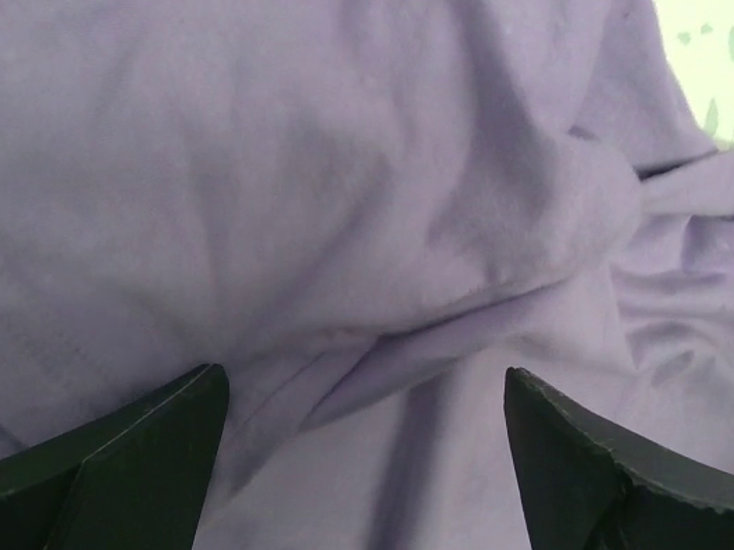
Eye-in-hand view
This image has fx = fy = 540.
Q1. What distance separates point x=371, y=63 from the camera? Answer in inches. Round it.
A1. 6 inches

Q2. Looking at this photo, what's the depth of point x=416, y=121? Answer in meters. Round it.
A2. 0.17 meters

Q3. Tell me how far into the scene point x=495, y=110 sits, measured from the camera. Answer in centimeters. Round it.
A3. 16 centimeters

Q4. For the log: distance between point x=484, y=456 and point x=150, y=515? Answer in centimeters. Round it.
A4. 14 centimeters

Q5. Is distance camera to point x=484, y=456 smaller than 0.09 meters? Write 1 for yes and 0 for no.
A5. 0

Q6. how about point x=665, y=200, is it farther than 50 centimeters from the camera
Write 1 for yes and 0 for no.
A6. 0

